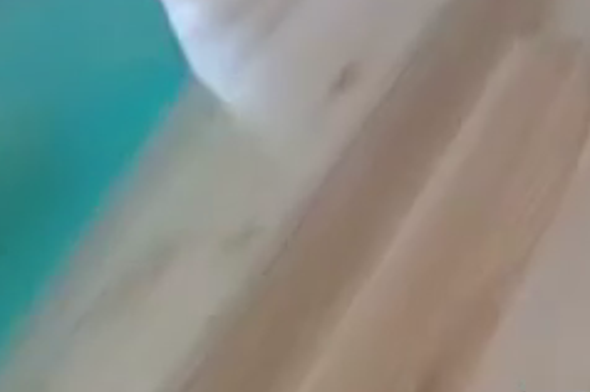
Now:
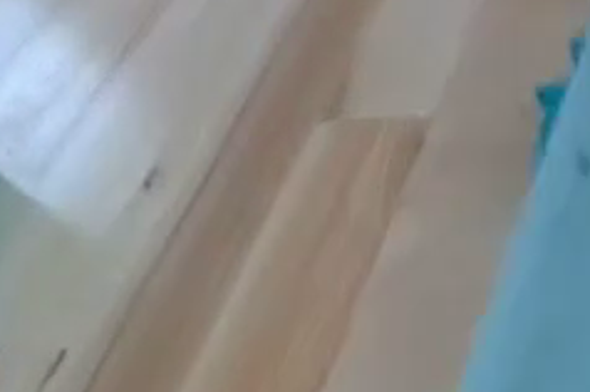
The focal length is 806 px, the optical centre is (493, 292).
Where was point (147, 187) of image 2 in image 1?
[339, 86]
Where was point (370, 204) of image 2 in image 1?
[569, 117]
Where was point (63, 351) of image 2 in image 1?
[249, 232]
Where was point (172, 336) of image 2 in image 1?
[359, 225]
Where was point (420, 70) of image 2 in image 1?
out of view
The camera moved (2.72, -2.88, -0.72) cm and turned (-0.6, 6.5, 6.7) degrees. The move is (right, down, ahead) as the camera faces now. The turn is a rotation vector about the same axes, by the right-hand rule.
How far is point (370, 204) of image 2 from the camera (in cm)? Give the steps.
In image 1: (569, 117)
Lens distortion: small
With the camera's turn undone = (569, 117) rotated by (0.6, -6.5, -6.7) degrees = (456, 106)
Parallax in y = 106 - 204 = -98 px
Pixels from centre = 106 - 292 = -186 px
Depth = (focal length · move down - pixels from centre · move ahead) / parallax = (806 · (-2.88) - (-186) · (-0.72)) / (-98) = (-2321.28 - 133.92) / (-98) = -2455.2 / (-98) = 25.1 cm
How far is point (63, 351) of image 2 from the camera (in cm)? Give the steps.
In image 1: (249, 232)
Lens distortion: small
With the camera's turn undone = (249, 232) rotated by (0.6, -6.5, -6.7) degrees = (139, 256)
Parallax in y = 256 - 351 = -95 px
Pixels from centre = 256 - 292 = -36 px
Depth = (focal length · move down - pixels from centre · move ahead) / parallax = (806 · (-2.88) - (-36) · (-0.72)) / (-95) = (-2321.28 - 25.92) / (-95) = -2347.2 / (-95) = 24.7 cm
